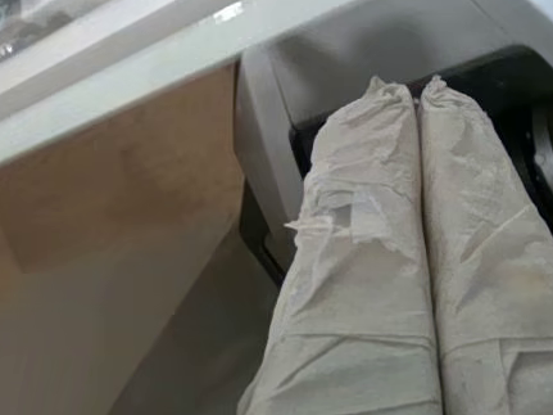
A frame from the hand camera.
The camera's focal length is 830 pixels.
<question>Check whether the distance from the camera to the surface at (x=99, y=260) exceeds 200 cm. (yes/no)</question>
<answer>No</answer>
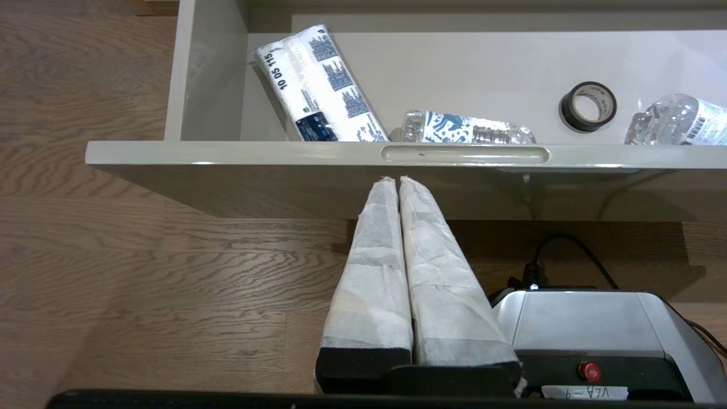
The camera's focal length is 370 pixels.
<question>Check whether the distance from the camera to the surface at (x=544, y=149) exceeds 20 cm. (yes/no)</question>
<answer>Yes</answer>
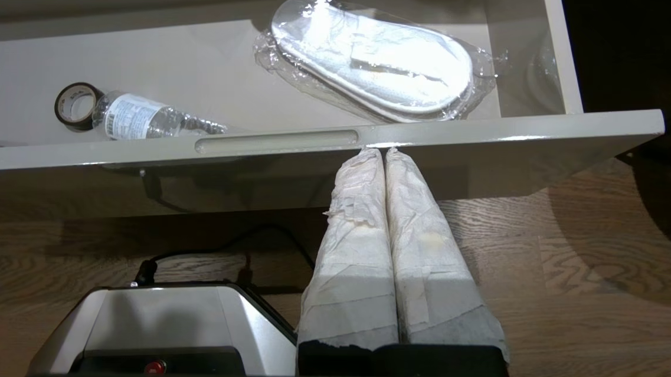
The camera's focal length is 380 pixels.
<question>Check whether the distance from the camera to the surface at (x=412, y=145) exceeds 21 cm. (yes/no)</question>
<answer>Yes</answer>
